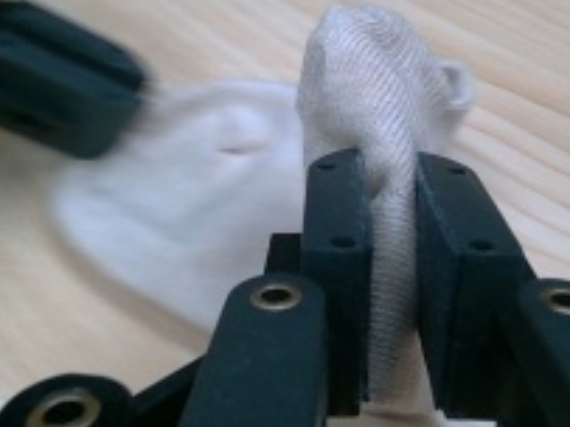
- The sock located at [374, 82] — depth, in inches? Roughly is fine.
- Roughly 4 inches.
- Straight-line distance, the sock located at [374, 82] to point [138, 203], in inches? Roughly is fine.
- Roughly 4 inches.
- Depth estimate for point [116, 220], please. Report lengths in inches. Roughly is fine.
- Roughly 6 inches.
- Find the distance between point [138, 203] and the camera. Report lengths in inches. Roughly is fine.
- Roughly 7 inches.
- Need depth of point [523, 217] from the camera. Report lengths in inches. Roughly is fine.
- Roughly 6 inches.
